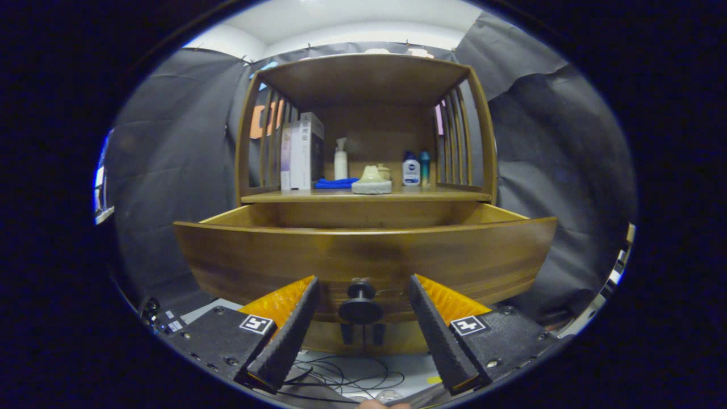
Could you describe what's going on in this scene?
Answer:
A gripper with two black and orange jaws is in front of a wooden cabinet whose drawer is pulled open. On the shelf above the drawer are several bottles, some boxes and something bright blue. Dark sheets hang around the cabinet.
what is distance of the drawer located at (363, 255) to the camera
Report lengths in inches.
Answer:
In this image, the depth of the drawer located at (363, 255) is roughly 5.9 inches.
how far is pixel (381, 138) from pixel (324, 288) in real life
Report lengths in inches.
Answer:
Going straight from pixel (324, 288) to pixel (381, 138) covers 24.4 inches.
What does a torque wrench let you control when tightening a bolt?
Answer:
How much twisting force is applied
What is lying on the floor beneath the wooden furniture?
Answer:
Some black cables
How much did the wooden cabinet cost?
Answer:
The photo doesn't show its price, so I can't tell.
